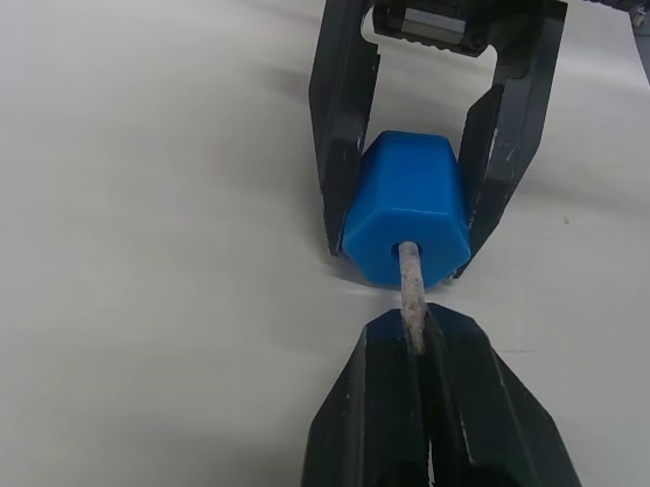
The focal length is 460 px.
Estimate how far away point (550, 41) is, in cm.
10.8
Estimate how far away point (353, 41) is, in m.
0.103
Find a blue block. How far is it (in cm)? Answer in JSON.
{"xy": [404, 210], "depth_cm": 10.1}
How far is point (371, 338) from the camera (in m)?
0.077
